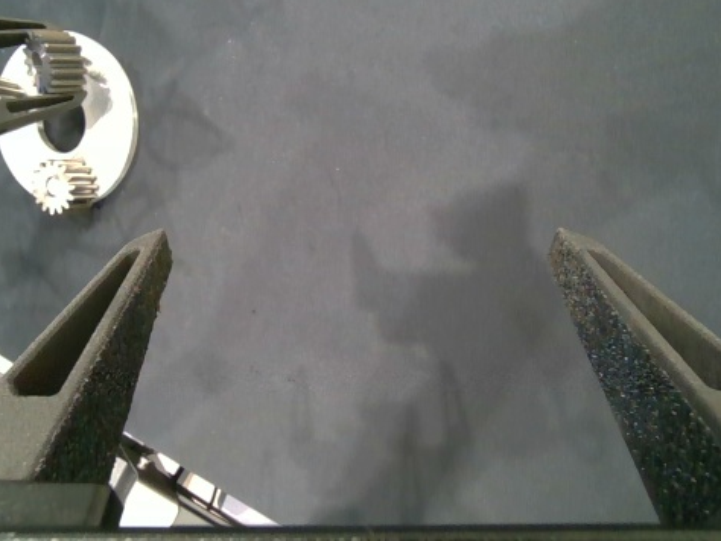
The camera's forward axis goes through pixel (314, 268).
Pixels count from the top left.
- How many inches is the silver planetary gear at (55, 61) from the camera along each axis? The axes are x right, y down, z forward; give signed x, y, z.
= (-7.4, -5.9, 13.9)
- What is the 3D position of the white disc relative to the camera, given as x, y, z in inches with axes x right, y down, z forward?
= (-6.3, -3.8, 15.2)
